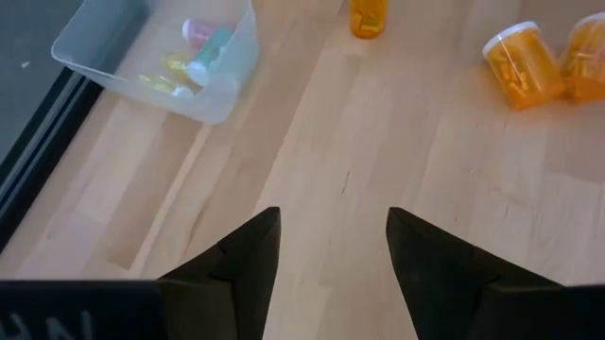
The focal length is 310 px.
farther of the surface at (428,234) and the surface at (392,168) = The surface at (392,168)
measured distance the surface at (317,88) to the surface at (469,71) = 0.159 meters
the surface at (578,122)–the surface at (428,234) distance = 0.307 meters
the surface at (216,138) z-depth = 0.330 meters
